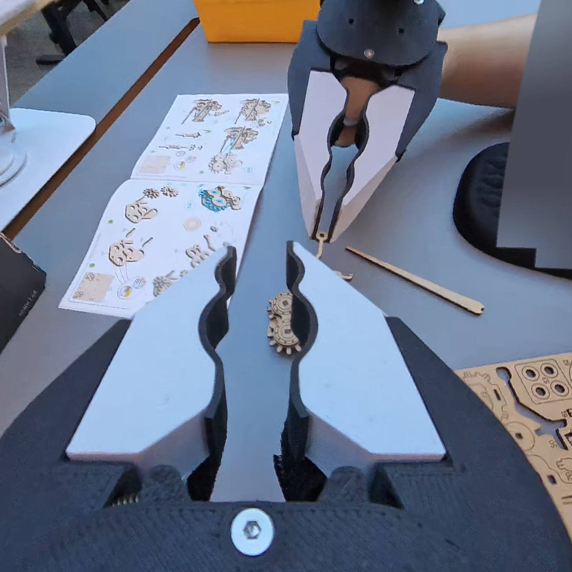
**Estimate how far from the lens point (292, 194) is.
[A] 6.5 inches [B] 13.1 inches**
[B] 13.1 inches

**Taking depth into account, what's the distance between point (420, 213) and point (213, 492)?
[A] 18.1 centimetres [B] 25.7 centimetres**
[B] 25.7 centimetres

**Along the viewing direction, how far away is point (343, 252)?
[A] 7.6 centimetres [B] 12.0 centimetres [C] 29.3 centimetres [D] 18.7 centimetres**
[C] 29.3 centimetres

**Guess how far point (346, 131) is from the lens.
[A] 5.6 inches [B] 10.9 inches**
[B] 10.9 inches

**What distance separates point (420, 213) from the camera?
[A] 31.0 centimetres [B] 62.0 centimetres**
[A] 31.0 centimetres

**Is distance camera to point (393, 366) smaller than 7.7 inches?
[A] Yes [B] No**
[A] Yes

